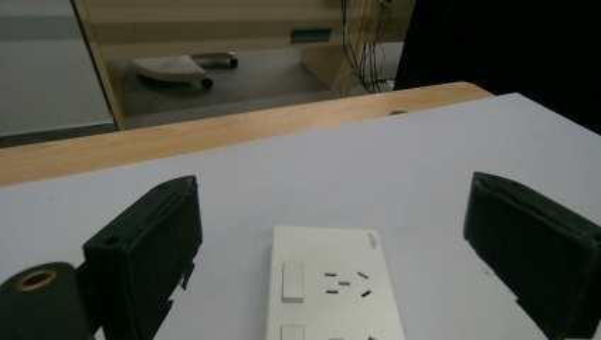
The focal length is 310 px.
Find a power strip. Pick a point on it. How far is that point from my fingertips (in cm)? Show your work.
Where the fingertips would meet: at (327, 190), depth ≈ 11.4 cm
Power strip: at (332, 303), depth ≈ 19.9 cm
Forward = object depth − fingertip depth = 19.9 − 11.4 = 8.5 cm
Right of the fingertips ≈ 1.1 cm
Down from the fingertips ≈ 7.9 cm
Total distance = √(forward² + right² + down²) = √(8.5² + 1.1² + 7.9²) = 11.7 cm
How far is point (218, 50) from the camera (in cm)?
133.6
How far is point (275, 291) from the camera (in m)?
0.202
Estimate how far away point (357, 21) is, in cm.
150.6
